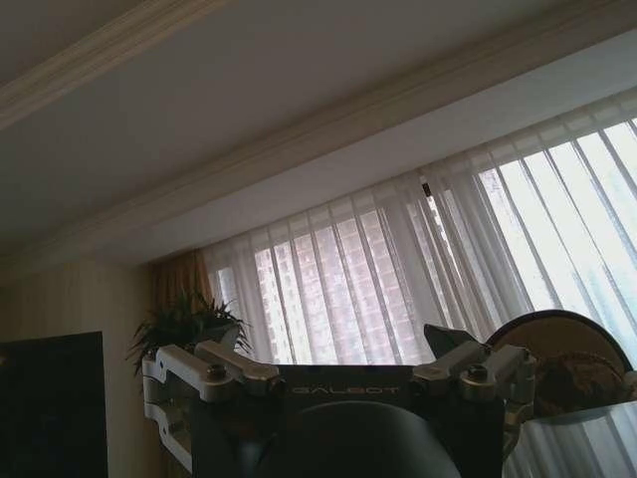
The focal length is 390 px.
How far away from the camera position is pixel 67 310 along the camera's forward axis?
2717 mm

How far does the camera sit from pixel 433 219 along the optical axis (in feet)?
9.368

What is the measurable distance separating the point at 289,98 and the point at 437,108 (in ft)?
2.654

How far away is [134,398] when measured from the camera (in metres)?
2.876

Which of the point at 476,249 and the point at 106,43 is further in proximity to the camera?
the point at 476,249

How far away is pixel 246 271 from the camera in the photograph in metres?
3.287

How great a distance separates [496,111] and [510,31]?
1.414ft

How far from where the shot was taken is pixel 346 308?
2904 mm

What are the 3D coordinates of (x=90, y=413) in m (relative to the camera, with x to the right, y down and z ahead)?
(-1.356, 1.039, 2.333)

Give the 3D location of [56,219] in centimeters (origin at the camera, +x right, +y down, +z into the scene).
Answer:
(-180.8, -15.6, 270.6)

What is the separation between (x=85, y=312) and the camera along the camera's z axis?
270.7 cm

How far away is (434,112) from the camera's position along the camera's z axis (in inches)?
84.16

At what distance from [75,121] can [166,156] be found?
53.7 centimetres

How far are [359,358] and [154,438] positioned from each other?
162.0cm

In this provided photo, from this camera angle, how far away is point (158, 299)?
3.321m

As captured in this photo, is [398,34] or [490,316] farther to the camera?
[490,316]

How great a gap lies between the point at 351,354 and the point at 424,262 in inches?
33.04

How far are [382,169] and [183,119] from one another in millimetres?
1339

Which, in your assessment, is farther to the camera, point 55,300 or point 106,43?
point 55,300

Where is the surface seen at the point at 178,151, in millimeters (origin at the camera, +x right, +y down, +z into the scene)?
(-818, -542, 2342)

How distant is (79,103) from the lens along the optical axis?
5.904ft
